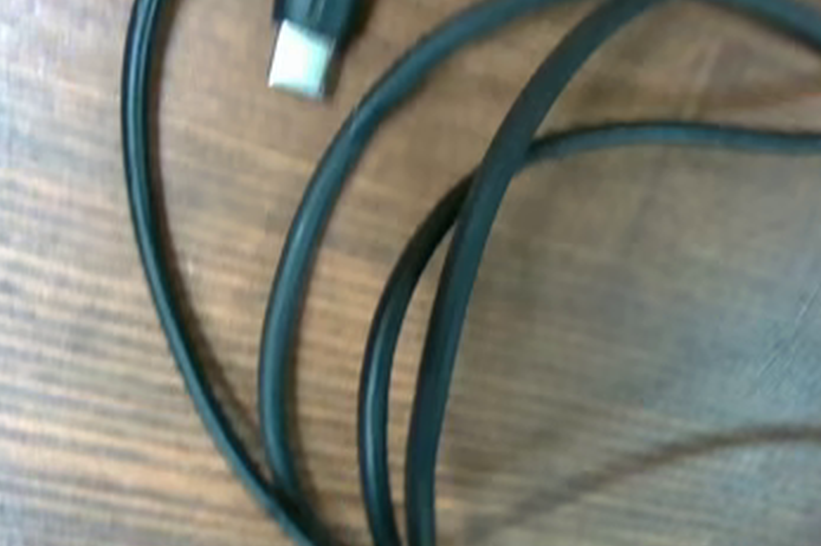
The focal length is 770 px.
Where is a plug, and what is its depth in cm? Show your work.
Pixel: (315, 24)
Opposite edges: (275, 11), (357, 22)
Size in pixels = sqrt((357 - 275)^2 + (22 - 11)^2) = 83 px
Physical size ≈ 1.1 cm
Distance = focal length * physical size / size in pixels = 770 * 1.1 / 83 = 10.2 cm
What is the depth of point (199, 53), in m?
0.10
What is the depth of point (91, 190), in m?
0.10
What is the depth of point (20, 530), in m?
0.12
